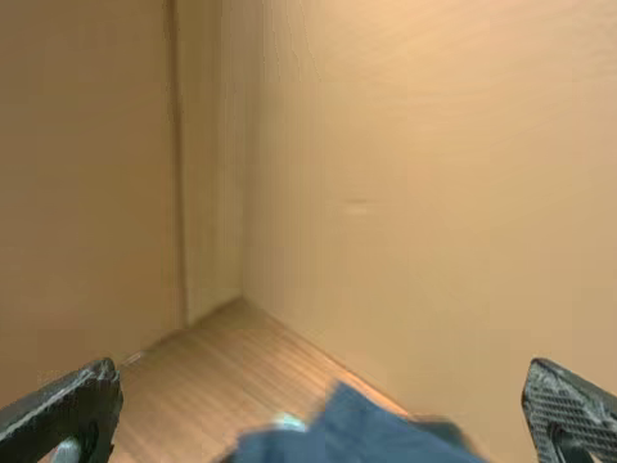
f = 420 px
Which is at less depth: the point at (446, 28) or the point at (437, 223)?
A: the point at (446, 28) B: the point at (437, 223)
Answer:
A
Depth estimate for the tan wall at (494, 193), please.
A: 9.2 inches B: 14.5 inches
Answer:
B
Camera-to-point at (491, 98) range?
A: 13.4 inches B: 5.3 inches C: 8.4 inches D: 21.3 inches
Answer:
A
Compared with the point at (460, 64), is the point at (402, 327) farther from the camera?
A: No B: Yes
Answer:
B
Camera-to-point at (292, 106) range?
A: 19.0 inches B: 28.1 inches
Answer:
A
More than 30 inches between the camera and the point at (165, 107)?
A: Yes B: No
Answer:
B
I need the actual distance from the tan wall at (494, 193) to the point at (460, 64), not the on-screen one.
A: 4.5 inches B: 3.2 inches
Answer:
A
